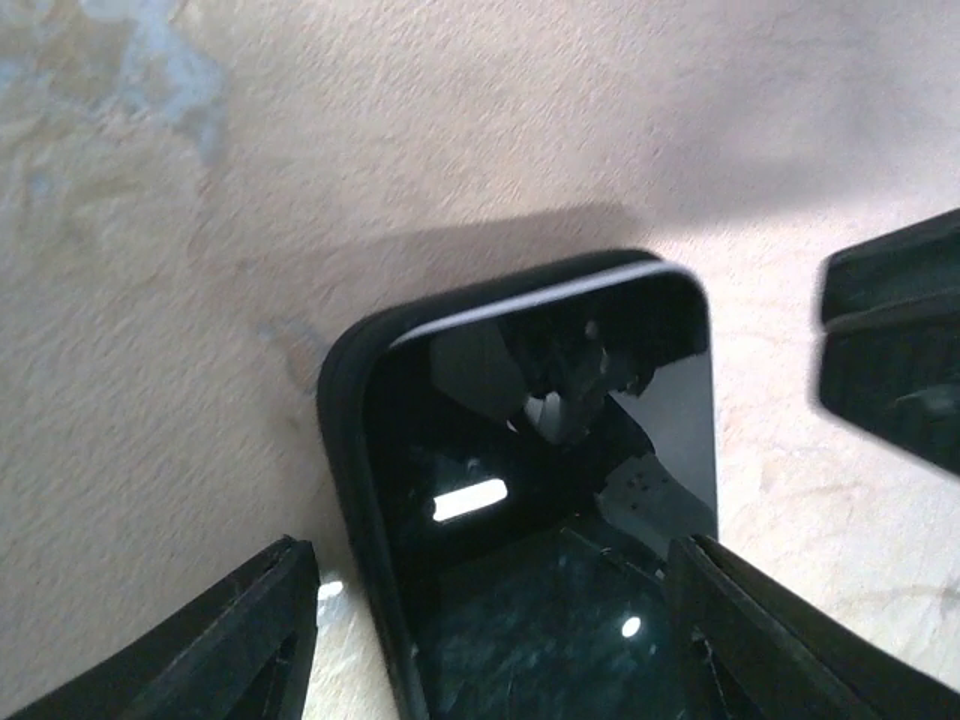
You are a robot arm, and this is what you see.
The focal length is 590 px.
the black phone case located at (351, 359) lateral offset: Left: 0.020 metres
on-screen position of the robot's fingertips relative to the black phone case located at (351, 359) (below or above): Below
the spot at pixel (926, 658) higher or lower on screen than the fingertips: Lower
